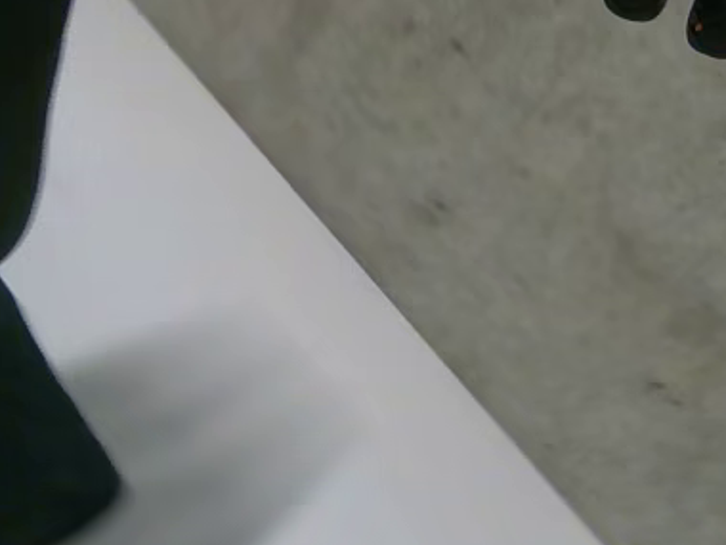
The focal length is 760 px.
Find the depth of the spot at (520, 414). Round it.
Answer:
about 0.57 meters
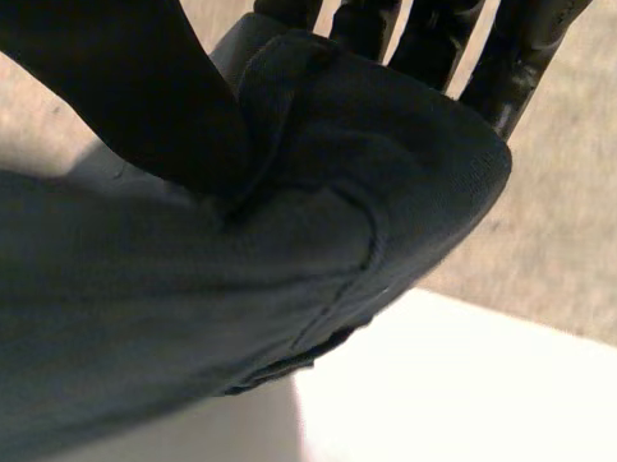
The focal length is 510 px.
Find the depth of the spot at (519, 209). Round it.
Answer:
about 0.60 meters
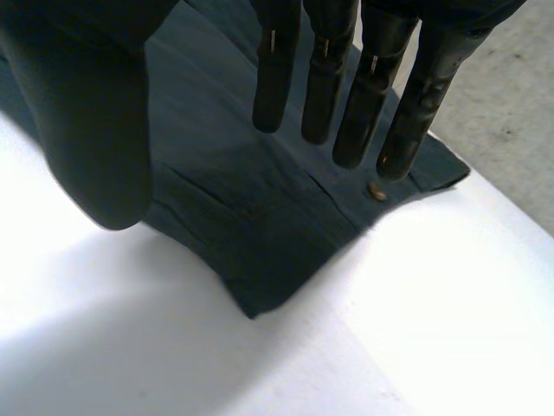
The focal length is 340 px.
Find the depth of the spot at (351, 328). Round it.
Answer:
about 0.18 meters
